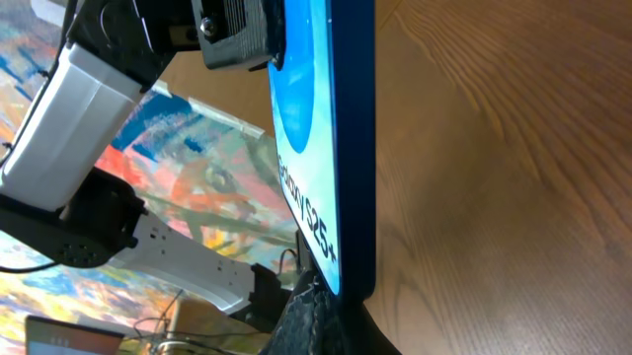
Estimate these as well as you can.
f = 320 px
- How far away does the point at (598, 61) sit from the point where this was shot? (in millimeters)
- Around 328 mm
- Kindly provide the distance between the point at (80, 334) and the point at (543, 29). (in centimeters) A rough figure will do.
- Around 174 cm
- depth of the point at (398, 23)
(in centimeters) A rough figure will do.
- Around 72 cm
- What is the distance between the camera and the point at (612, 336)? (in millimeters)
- Around 248 mm
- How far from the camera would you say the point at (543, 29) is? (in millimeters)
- Around 396 mm
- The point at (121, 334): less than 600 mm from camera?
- Nope
